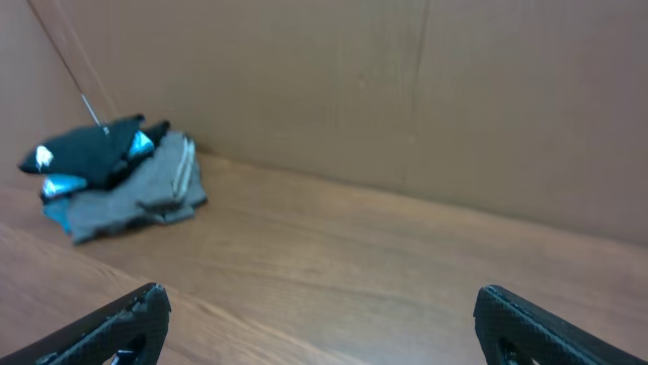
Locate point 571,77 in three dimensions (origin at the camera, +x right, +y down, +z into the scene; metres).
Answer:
(0.381, -0.157, 0.495)

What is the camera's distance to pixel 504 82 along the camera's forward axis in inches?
20.94

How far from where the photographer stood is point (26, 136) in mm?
850

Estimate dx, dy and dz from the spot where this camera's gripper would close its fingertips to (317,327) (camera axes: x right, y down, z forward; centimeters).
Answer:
(-0.5, 18.3, 39.2)

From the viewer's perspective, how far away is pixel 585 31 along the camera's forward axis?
457mm

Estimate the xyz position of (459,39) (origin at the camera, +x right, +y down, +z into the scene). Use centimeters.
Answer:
(21.9, -22.5, 51.8)

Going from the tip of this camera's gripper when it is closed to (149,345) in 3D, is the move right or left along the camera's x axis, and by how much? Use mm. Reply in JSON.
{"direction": "left", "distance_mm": 45}

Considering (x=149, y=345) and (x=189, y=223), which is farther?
(x=189, y=223)

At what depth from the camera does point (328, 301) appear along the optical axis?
0.52m

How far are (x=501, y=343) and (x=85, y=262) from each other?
0.72m

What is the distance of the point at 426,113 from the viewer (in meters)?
0.61

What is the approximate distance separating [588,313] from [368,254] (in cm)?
34.2

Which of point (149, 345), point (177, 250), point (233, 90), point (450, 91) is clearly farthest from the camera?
point (233, 90)

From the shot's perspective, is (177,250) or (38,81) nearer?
(177,250)

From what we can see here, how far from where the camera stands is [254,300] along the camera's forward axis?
528 millimetres

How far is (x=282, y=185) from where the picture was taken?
77.1 cm

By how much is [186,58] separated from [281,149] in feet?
0.95

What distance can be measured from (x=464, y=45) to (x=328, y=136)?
1.025 ft

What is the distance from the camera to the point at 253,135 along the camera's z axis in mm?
791

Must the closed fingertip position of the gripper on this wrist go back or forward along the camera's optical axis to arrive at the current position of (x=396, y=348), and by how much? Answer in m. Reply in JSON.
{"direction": "forward", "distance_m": 0.365}

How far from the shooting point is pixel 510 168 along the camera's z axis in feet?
2.02

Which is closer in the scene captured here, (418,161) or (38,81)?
(418,161)

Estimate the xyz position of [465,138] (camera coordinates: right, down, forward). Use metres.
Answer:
(0.269, -0.080, 0.611)

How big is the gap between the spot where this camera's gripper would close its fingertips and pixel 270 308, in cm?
45.9

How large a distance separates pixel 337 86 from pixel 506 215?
1.408 feet

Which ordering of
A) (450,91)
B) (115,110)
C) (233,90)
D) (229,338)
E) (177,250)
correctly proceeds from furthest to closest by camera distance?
(115,110)
(233,90)
(177,250)
(450,91)
(229,338)

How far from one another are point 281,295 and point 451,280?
0.28 metres
